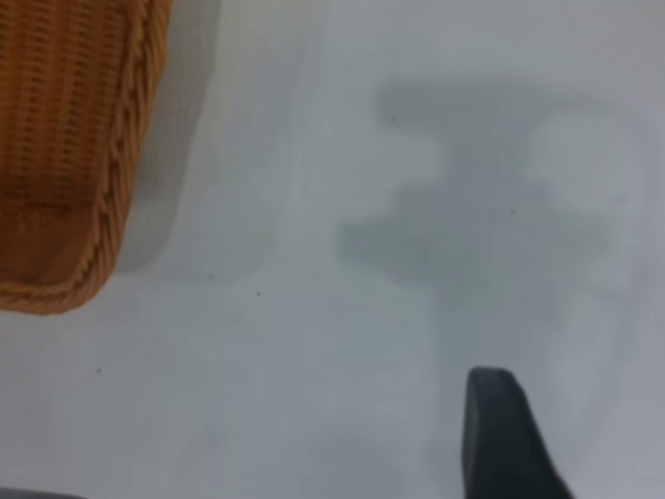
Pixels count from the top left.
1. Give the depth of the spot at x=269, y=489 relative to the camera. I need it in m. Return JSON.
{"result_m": 0.438}
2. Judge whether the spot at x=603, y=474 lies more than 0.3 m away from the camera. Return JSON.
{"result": true}
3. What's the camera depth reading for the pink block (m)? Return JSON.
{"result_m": null}
